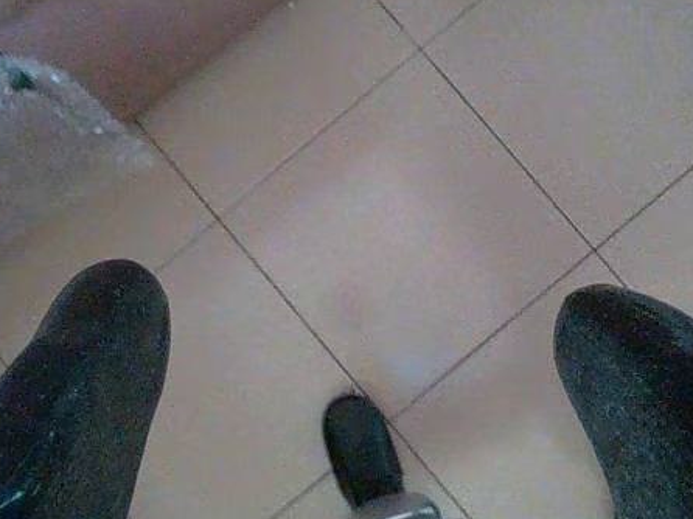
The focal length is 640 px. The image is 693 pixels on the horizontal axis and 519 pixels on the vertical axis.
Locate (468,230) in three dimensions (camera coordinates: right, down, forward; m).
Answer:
(0.133, -0.031, 0.697)

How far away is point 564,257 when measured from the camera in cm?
69.4

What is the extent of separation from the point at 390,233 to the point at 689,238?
32.4 cm

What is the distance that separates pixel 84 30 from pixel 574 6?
519 mm

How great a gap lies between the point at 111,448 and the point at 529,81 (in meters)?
0.707

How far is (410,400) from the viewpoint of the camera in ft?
2.237

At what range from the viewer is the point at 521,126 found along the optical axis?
703 millimetres

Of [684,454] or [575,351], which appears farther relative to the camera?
[575,351]

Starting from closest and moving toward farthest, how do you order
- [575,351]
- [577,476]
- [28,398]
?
[28,398]
[575,351]
[577,476]

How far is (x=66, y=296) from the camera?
90mm

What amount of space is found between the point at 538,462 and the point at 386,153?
375 millimetres

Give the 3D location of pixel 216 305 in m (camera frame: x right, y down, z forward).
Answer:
(-0.143, 0.051, 0.692)

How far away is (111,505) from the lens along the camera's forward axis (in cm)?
7.5

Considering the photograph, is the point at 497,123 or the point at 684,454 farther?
the point at 497,123

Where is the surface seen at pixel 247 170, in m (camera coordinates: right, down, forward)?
(-0.109, -0.098, 0.697)

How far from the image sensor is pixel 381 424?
675 mm

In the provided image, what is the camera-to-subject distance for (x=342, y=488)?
67.0 cm

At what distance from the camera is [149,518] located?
0.665 meters

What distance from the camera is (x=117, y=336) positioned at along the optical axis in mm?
80

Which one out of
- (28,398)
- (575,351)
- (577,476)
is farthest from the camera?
(577,476)

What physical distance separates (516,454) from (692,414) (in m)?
0.661

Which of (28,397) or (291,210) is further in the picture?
(291,210)

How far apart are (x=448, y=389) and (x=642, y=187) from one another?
1.002 feet
